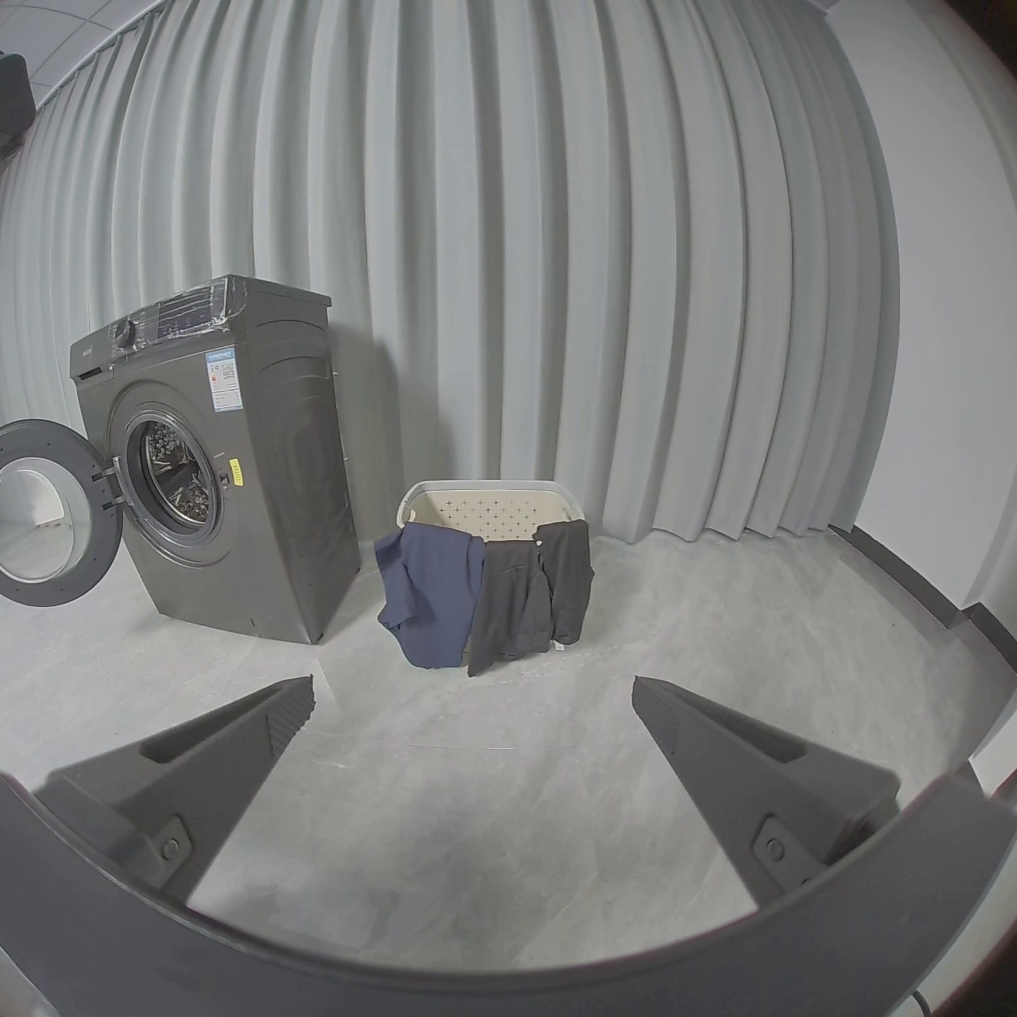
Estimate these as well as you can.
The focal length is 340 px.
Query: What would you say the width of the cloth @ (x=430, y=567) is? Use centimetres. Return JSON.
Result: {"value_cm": 18.1}
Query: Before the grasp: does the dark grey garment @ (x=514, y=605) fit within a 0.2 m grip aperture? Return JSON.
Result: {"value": true}
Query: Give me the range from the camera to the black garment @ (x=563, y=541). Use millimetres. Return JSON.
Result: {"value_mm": 635}
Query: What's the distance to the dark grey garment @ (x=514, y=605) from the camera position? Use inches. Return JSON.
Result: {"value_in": 26.8}
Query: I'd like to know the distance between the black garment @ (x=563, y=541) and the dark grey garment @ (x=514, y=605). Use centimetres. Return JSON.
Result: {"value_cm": 16.5}
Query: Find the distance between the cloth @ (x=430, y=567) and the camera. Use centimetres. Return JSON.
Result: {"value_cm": 65.5}
